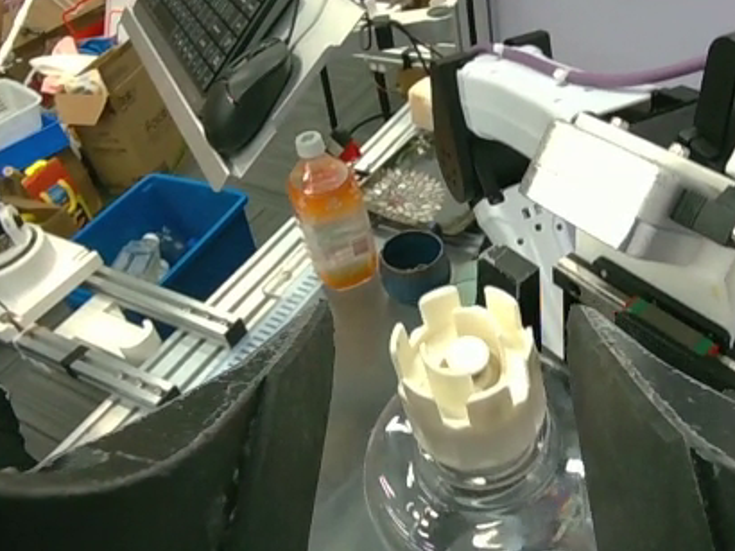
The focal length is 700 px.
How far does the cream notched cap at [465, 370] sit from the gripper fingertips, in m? 0.012
